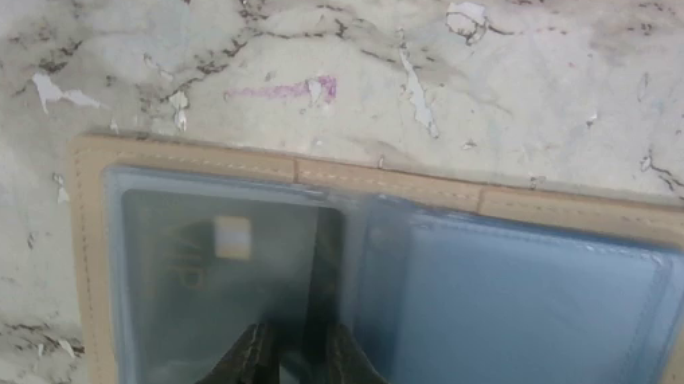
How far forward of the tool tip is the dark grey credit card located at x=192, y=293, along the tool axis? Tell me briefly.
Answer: About 1.2 centimetres.
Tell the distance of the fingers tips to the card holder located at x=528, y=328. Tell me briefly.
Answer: My estimate: 5.5 centimetres.
